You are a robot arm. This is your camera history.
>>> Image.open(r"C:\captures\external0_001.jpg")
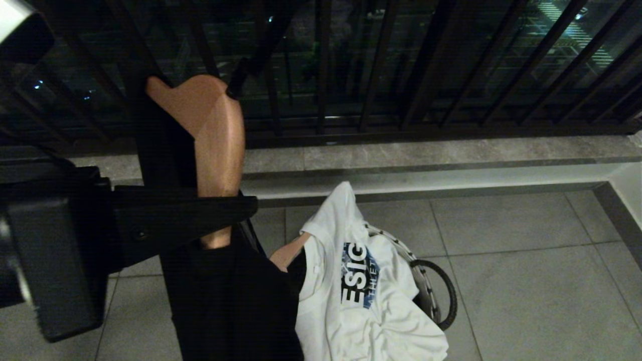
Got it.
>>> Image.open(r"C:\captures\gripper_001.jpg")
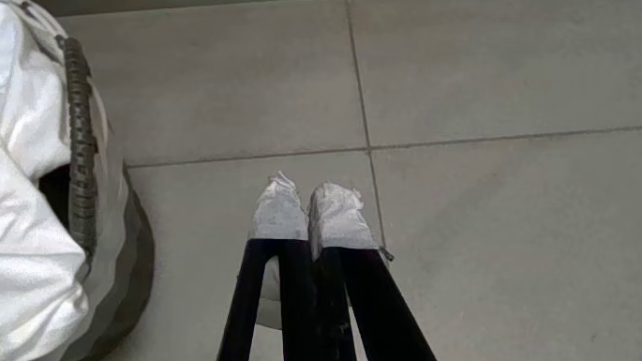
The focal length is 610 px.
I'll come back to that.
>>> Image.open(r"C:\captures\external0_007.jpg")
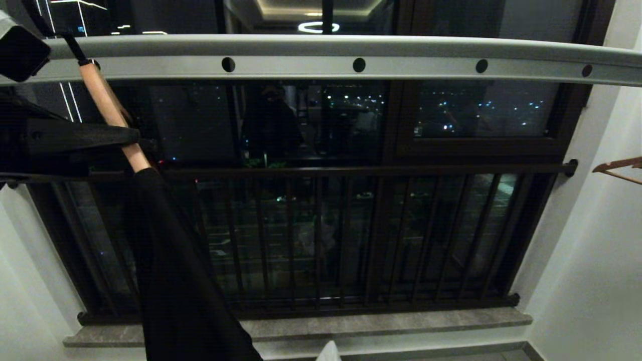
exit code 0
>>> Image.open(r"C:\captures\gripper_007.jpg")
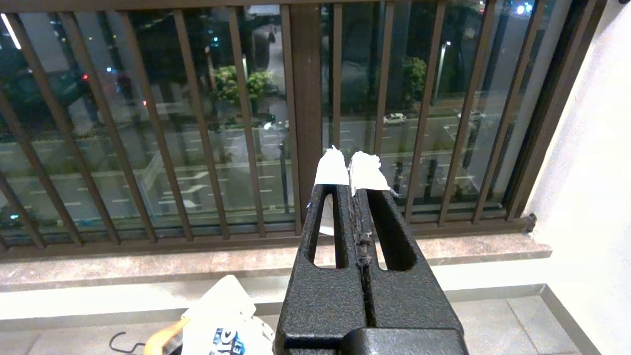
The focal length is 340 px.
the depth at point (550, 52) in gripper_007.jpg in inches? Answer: 37.4
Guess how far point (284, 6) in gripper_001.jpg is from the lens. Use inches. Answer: 33.6
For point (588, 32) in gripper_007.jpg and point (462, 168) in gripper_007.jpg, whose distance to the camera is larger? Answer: point (462, 168) in gripper_007.jpg
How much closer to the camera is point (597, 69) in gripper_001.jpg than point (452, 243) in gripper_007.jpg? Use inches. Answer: 14.5
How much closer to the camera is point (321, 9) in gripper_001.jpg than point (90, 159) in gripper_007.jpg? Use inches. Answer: 7.3
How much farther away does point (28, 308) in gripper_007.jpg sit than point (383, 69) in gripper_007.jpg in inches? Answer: 13.8
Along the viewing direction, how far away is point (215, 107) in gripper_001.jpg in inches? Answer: 31.1
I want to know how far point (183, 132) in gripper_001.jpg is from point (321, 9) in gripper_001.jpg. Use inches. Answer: 10.3
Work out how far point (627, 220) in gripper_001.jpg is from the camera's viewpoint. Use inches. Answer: 30.4
